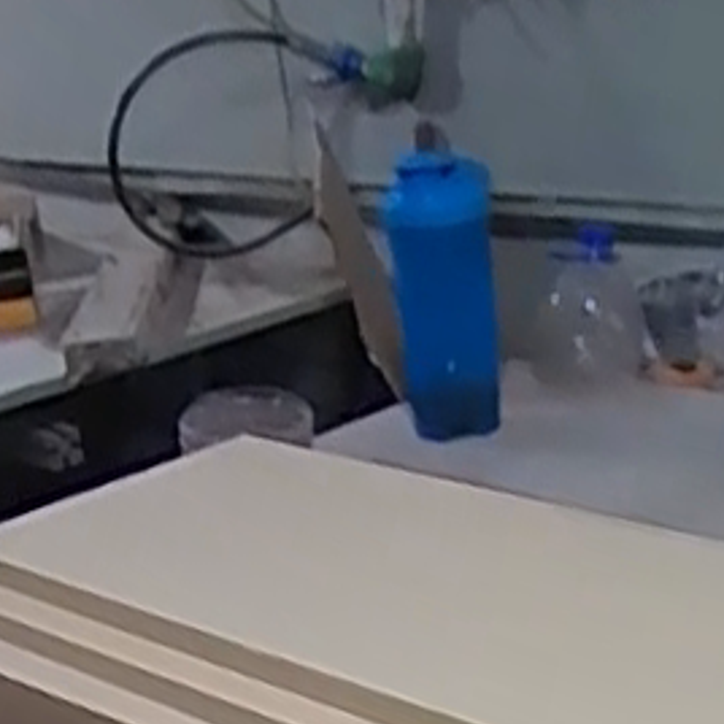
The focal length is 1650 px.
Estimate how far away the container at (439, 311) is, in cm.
140.2
